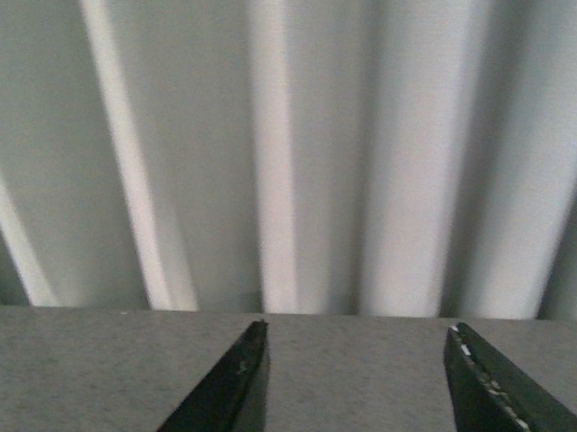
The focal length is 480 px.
Prompt: which of the spot at pixel (404, 428) and the spot at pixel (11, 212) does the camera see from farther away
Response: spot at pixel (11, 212)

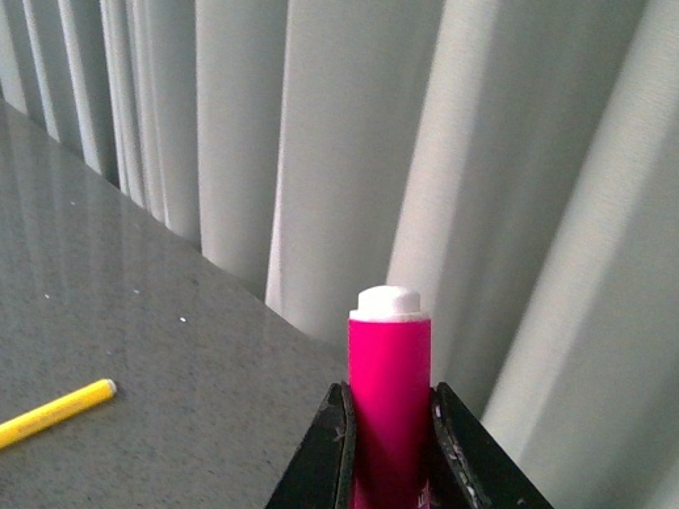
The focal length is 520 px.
Prompt: which of the spot at pixel (503, 32) and the spot at pixel (185, 488) does the camera see from farther away
Response: spot at pixel (185, 488)

